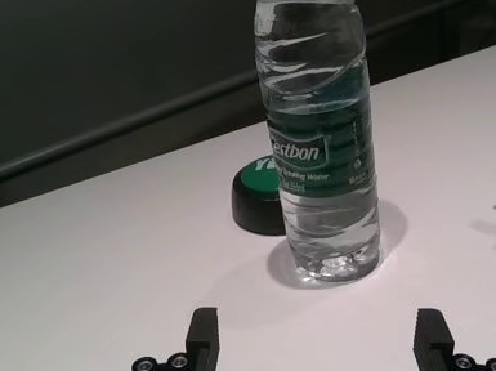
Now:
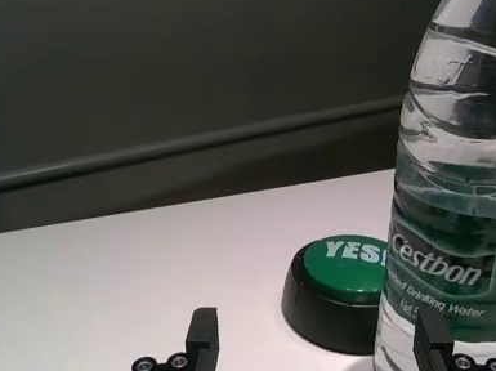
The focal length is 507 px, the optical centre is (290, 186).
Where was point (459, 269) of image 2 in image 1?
[305, 150]
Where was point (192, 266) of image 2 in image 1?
[165, 198]
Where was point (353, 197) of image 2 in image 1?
hidden
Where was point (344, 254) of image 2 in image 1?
[268, 166]
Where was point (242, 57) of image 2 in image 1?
[194, 23]
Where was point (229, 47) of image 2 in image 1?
[180, 16]
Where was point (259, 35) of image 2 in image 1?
[205, 0]
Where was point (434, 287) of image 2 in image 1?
[296, 166]
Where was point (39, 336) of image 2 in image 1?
[59, 262]
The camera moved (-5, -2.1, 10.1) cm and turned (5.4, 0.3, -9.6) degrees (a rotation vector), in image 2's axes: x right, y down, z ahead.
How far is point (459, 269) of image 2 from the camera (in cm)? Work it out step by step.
Same point in image 1: (305, 150)
Lens distortion: small
Without the rotation = (305, 150) rotated by (-5.4, -0.3, 9.6) degrees = (304, 200)
Shift in x = 304 - 459 = -155 px
Pixels from centre = 304 - 290 = 14 px
Depth = (focal length × move right - pixels from centre × move ahead) / shift = (507 × (-5) - 14 × 10.1) / (-155) = (-2535 - 141.4) / (-155) = -2676.4 / (-155) = 17.3 cm
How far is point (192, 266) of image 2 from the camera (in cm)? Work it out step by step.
Same point in image 1: (165, 198)
Lens distortion: small
Without the rotation = (165, 198) rotated by (-5.4, -0.3, 9.6) degrees = (157, 224)
Shift in y = 224 - 266 = -42 px
Pixels from centre = 224 - 186 = 38 px
Depth = (focal length × move down - pixels from centre × move ahead) / shift = (507 × (-2.1) - 38 × 10.1) / (-42) = (-1064.7 - 383.8) / (-42) = -1448.5 / (-42) = 34.5 cm
